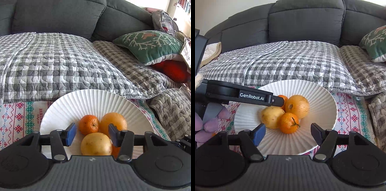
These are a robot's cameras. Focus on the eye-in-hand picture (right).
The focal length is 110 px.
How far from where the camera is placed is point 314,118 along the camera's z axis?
0.686 ft

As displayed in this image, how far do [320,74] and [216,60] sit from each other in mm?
836

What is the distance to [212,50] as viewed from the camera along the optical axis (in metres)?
0.905

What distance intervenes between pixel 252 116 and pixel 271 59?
253 millimetres

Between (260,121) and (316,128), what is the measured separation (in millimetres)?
152

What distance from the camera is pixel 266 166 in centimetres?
4.7

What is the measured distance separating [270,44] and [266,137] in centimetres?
68.8

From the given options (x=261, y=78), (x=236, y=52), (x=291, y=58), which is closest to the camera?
(x=261, y=78)

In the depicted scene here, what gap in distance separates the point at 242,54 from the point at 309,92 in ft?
1.811

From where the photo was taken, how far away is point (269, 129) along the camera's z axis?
0.703 ft

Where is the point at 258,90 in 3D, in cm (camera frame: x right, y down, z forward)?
(-3.9, -0.7, 13.0)

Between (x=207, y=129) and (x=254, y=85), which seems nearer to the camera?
(x=207, y=129)

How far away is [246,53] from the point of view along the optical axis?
55.1cm

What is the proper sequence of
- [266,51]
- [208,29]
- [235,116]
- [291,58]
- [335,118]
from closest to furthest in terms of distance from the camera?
1. [335,118]
2. [235,116]
3. [291,58]
4. [266,51]
5. [208,29]

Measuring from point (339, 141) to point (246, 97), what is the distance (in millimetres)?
106

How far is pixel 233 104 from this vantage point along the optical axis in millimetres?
307

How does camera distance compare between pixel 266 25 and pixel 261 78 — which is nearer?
pixel 261 78

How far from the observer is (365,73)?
0.277 metres

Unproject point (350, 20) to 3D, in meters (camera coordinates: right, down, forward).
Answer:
(0.409, -0.510, 0.528)

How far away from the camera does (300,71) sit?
318 mm

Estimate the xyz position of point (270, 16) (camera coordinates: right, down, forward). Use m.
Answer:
(-0.166, -0.669, 0.734)

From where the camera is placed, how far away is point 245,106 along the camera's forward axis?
9.54 inches

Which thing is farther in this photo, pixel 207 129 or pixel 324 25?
pixel 324 25
